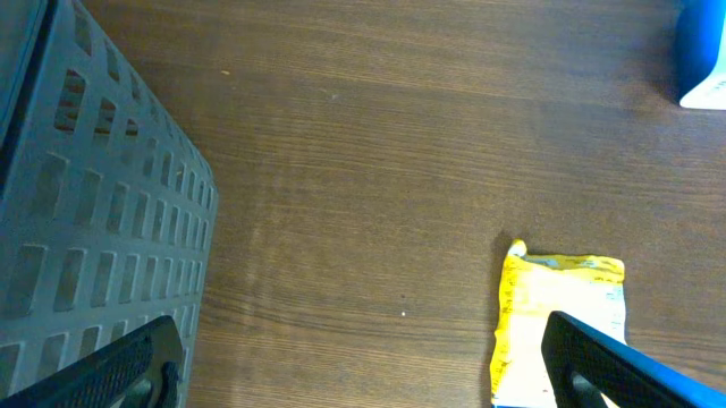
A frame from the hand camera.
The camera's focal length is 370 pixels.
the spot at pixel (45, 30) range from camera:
143 mm
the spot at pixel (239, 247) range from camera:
375 mm
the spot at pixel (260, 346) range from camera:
355 mm
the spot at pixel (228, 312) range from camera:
362 mm
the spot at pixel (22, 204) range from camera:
139 mm
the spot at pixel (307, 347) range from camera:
355 mm
